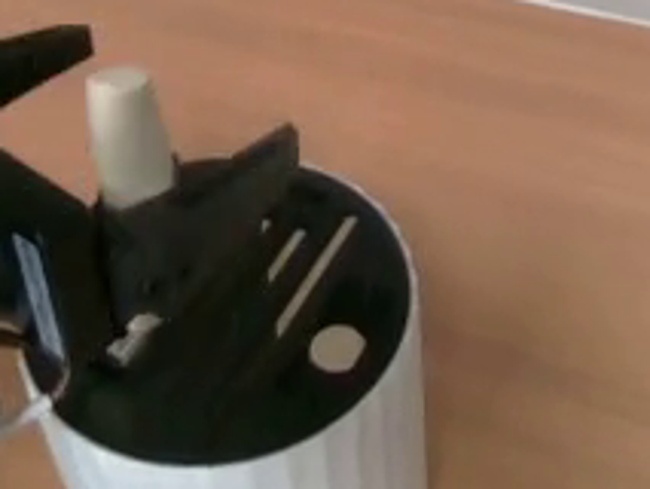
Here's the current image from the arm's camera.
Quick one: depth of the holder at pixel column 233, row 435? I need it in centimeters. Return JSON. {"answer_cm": 34.1}
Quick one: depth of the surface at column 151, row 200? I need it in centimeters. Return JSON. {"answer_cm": 32.3}
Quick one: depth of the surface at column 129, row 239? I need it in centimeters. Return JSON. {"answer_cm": 31.7}
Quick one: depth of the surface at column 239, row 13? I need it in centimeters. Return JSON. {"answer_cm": 83.9}
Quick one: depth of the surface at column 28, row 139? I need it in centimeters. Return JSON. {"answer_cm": 71.2}
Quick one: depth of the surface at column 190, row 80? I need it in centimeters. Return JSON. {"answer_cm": 77.8}
